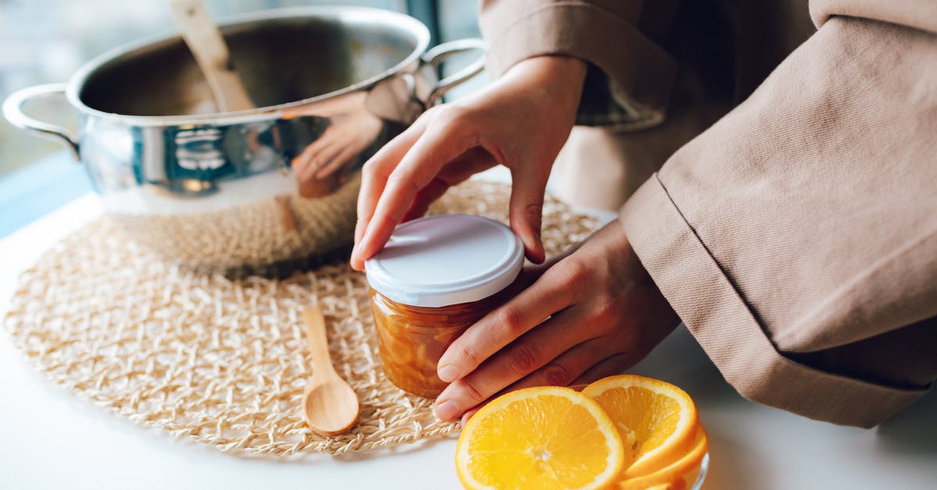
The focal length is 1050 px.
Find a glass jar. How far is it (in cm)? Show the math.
Position in the image: (436, 290)
Opposite edges: (385, 373), (482, 219)
Size in the image = sqrt((482 - 385)**2 + (373 - 219)**2) = 182 px
Actual size ~ 8.9 cm
Depth = focal length * actual size / size in the image = 1050 * 8.9 / 182 = 51.3 cm
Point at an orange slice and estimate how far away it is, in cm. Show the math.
Position in the image: (647, 420)
Opposite edges: (606, 377), (682, 456)
Size in the image = sqrt((682 - 606)**2 + (456 - 377)**2) = 110 px
Actual size ~ 5.0 cm
Depth = focal length * actual size / size in the image = 1050 * 5.0 / 110 = 47.7 cm
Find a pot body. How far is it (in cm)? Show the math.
Position in the image: (251, 150)
Opposite edges: (90, 177), (479, 68)
Size in the image = sqrt((479 - 90)**2 + (177 - 68)**2) = 404 px
Actual size ~ 23.9 cm
Depth = focal length * actual size / size in the image = 1050 * 23.9 / 404 = 62.1 cm
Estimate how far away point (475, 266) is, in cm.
51.0
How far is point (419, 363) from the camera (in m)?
0.522
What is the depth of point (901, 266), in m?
0.424
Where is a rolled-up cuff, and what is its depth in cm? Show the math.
Position in the image: (740, 326)
Opposite edges: (619, 213), (875, 424)
Size in the image = sqrt((875 - 619)**2 + (424 - 213)**2) = 332 px
Actual size ~ 15.1 cm
Depth = focal length * actual size / size in the image = 1050 * 15.1 / 332 = 47.8 cm
